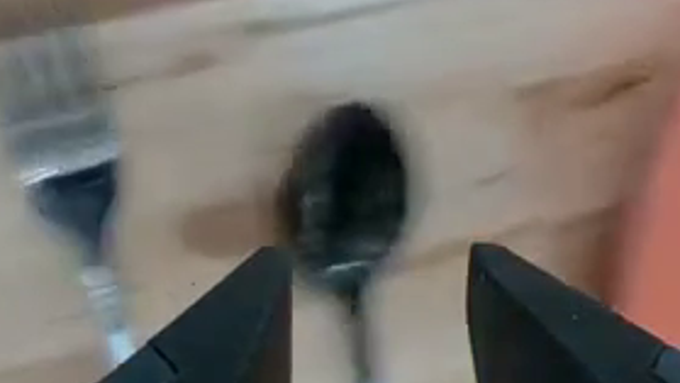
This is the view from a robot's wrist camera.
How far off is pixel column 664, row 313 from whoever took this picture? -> 0.28 meters
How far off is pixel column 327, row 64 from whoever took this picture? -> 0.23 meters
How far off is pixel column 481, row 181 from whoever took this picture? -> 0.25 meters
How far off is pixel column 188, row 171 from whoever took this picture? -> 0.22 meters
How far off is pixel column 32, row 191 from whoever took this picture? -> 0.21 meters
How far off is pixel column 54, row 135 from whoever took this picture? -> 0.21 meters
